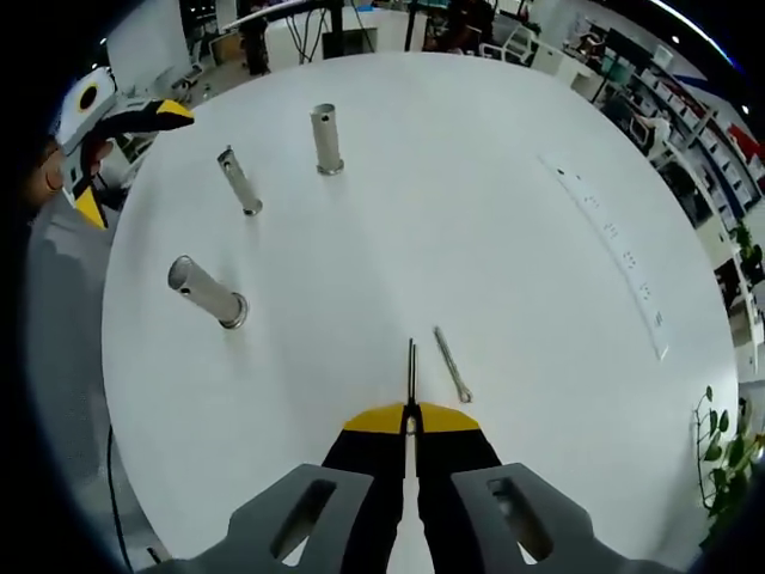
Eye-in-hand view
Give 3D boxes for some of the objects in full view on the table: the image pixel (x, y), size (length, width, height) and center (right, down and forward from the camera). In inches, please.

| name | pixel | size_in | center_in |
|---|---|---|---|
| silver metal cylinder | [185, 276] | [0.9, 0.8, 2.6] | [-4.1, 0.2, 5.1] |

